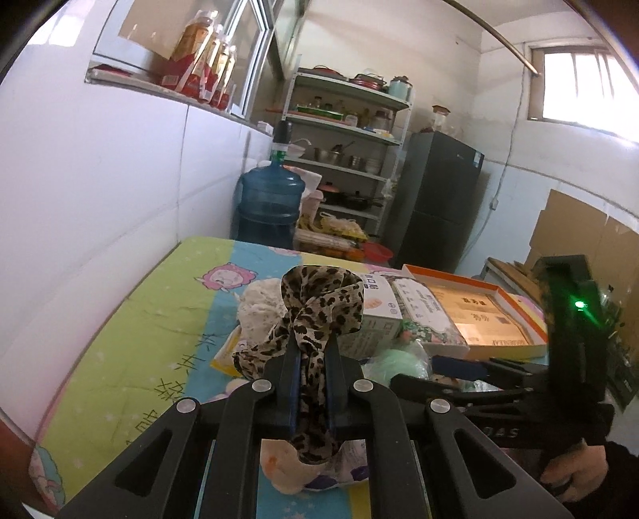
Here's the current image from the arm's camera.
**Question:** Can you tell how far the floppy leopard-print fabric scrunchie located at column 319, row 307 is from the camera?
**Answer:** Depth: 11.9 centimetres.

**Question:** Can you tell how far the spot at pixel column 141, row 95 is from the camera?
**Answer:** Depth: 18.8 centimetres.

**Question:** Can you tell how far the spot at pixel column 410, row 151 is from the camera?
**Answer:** Depth: 199.0 centimetres.

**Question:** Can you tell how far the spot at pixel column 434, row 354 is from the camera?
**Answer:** Depth: 22.4 centimetres.

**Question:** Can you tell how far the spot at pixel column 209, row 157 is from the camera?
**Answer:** Depth: 51.6 centimetres.

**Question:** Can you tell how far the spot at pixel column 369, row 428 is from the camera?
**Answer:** Depth: 6.3 centimetres.

